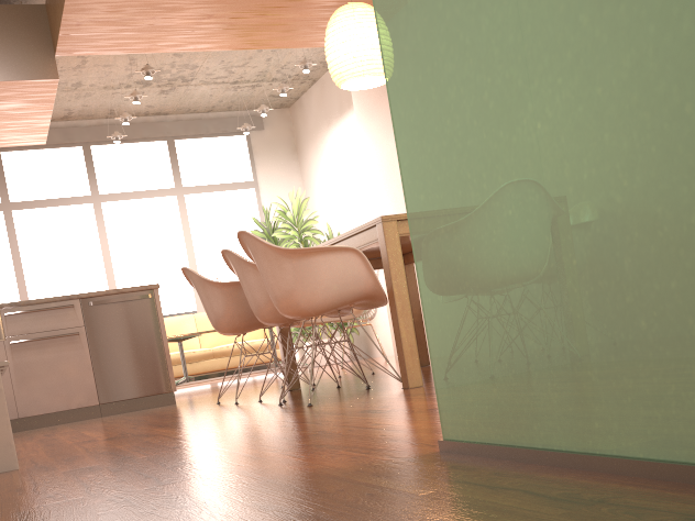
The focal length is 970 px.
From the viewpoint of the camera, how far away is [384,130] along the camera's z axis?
872cm

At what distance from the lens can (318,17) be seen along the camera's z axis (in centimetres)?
799

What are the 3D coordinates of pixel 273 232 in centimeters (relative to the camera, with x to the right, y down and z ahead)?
(-92, -34, 1249)

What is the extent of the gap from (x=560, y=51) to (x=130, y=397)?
19.9 feet

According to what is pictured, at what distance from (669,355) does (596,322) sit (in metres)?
0.18

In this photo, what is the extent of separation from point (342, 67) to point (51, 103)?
12.2 feet

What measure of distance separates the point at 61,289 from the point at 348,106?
13.5 feet

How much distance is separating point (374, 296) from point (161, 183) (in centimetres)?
842

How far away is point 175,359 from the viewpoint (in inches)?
415

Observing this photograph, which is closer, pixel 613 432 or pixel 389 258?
pixel 613 432

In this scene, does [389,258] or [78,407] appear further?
[78,407]

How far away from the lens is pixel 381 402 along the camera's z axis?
3907 mm

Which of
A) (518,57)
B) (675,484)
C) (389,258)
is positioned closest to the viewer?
(675,484)

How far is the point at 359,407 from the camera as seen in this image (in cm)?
387

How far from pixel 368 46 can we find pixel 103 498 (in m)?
4.02

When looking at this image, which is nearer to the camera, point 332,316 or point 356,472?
point 356,472

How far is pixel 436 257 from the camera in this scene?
79.9 inches

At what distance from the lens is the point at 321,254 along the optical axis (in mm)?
4525

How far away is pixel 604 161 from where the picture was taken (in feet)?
4.76

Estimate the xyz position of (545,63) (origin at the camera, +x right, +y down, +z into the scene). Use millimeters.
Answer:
(315, -309, 1573)

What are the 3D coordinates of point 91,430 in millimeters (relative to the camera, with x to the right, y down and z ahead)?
(-1431, 952, 5479)

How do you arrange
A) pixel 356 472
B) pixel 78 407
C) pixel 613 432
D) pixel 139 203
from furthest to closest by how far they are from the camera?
pixel 139 203 > pixel 78 407 > pixel 356 472 > pixel 613 432

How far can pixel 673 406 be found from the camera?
135cm
